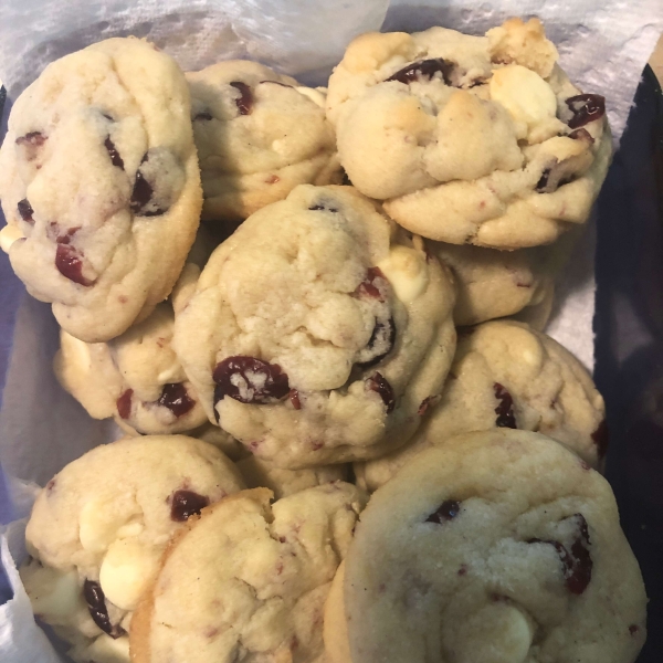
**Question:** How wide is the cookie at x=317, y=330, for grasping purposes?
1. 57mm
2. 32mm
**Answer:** 1

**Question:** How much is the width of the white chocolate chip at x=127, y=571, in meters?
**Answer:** 0.011m.

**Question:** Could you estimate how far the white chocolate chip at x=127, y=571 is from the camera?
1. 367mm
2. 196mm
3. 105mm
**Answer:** 2

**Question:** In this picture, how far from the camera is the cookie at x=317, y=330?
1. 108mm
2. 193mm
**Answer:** 2

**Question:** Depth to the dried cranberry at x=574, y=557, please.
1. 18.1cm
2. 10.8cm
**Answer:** 1

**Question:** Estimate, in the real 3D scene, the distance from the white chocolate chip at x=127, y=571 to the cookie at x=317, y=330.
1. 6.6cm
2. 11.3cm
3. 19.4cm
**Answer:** 1

